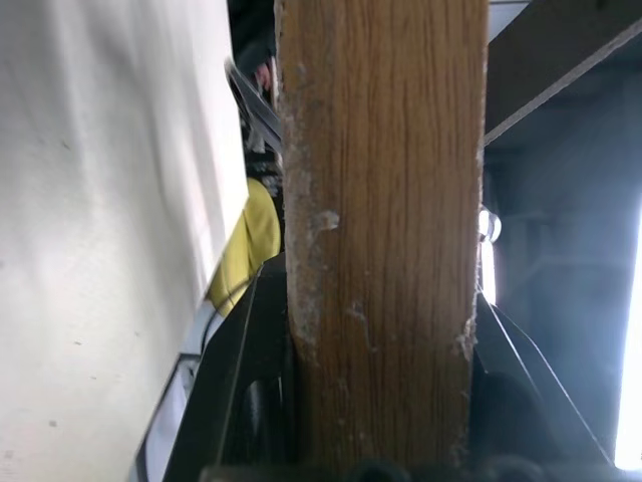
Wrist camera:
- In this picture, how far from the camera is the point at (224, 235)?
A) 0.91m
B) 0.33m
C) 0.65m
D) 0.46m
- D
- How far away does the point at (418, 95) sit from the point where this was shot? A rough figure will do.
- 0.06m
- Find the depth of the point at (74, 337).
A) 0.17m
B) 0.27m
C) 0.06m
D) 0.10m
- A
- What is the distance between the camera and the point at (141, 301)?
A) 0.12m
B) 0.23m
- B
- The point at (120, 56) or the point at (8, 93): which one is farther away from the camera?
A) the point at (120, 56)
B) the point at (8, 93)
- A
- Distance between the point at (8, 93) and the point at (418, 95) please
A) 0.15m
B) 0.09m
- A
